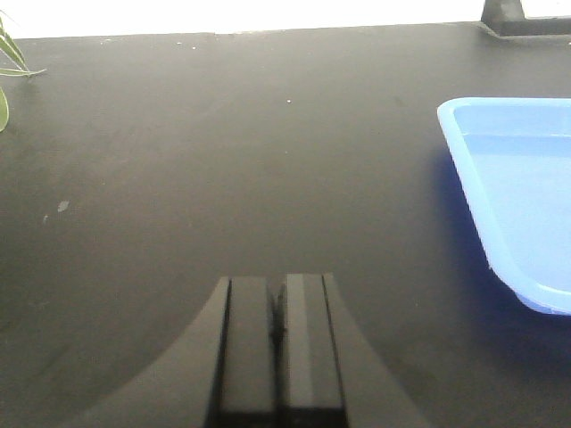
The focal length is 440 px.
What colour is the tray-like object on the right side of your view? Light blue
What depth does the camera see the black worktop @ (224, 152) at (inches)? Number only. 16.8
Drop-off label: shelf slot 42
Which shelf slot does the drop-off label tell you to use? Slot 42
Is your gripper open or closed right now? My gripper is closed, or very nearly so.
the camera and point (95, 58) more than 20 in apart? yes
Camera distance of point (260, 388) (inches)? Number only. 3.0
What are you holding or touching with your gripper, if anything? I don't appear to be holding or touching anything.
